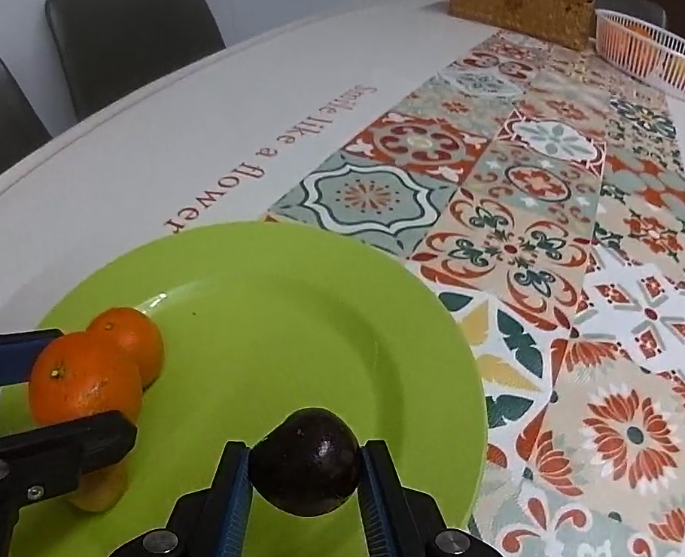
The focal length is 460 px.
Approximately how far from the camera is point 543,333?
0.227 m

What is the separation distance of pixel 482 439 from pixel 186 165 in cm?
29.6

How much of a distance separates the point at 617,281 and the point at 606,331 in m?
0.048

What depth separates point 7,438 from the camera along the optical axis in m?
0.089

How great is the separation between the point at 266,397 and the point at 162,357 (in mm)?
50

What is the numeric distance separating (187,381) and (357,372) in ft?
0.255

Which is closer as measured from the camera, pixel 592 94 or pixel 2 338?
pixel 2 338

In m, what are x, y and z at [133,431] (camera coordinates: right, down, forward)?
(-0.062, 0.044, 0.122)

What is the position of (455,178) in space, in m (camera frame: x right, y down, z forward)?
(0.083, -0.074, 0.329)

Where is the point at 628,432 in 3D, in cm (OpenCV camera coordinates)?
(14.0, 6.9, 18.4)

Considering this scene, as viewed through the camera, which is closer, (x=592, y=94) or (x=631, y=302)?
(x=631, y=302)

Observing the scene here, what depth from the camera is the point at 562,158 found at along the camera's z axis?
1.186ft

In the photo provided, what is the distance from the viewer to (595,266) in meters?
0.266

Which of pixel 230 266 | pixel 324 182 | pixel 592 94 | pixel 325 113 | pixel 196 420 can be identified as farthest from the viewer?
pixel 592 94

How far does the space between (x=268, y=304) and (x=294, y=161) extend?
15.3cm

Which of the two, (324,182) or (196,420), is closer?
(196,420)

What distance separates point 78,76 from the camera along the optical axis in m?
0.749

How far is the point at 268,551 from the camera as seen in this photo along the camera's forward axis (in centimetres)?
14.6

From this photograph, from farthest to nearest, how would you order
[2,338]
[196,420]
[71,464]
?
1. [196,420]
2. [2,338]
3. [71,464]

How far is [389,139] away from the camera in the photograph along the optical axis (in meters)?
0.370

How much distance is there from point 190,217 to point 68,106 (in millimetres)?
783

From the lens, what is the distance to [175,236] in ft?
0.810

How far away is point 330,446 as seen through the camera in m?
0.107
